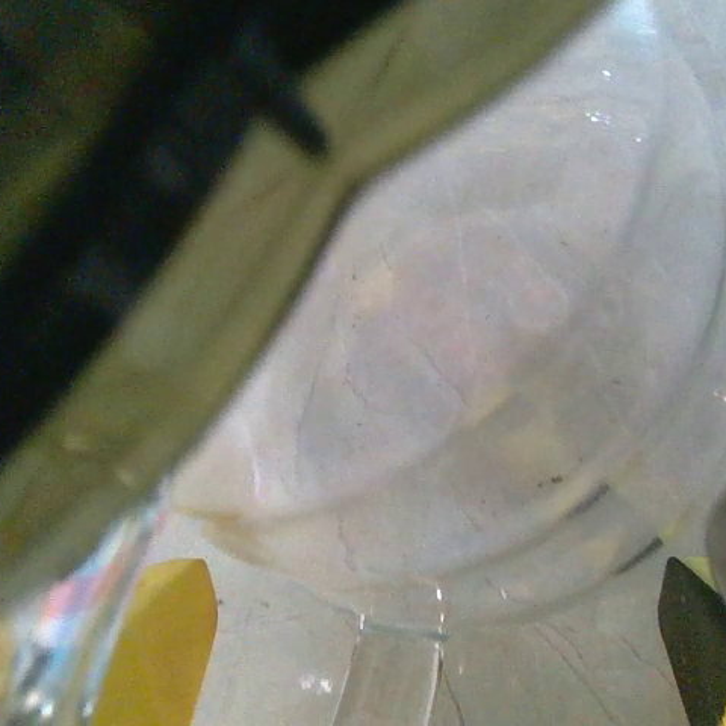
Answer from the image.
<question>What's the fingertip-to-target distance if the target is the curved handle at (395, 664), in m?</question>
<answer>0.028</answer>
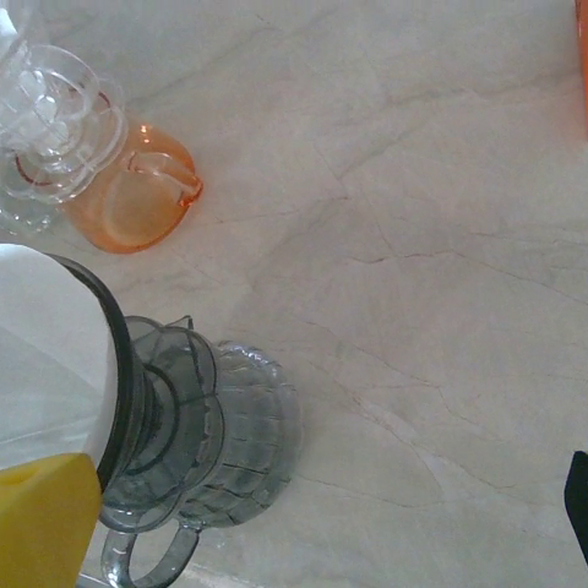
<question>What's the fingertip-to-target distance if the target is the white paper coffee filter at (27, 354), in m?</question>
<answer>0.112</answer>
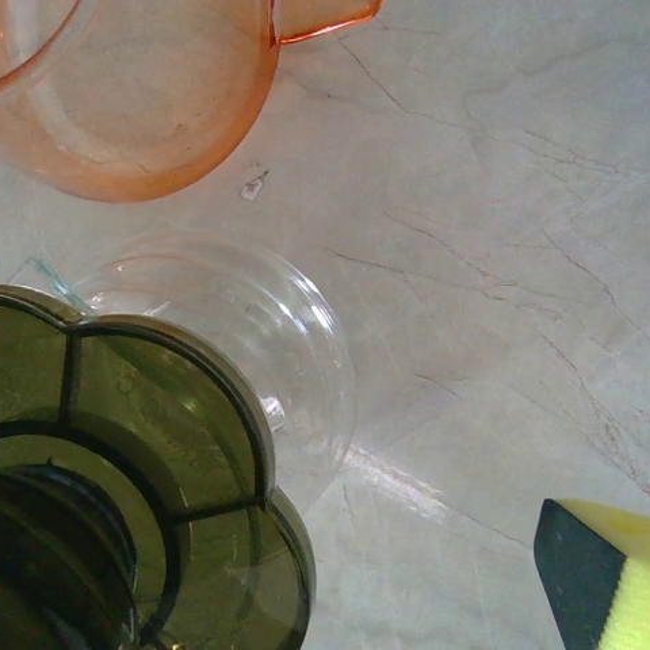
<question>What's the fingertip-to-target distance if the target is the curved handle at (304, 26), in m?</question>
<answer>0.147</answer>
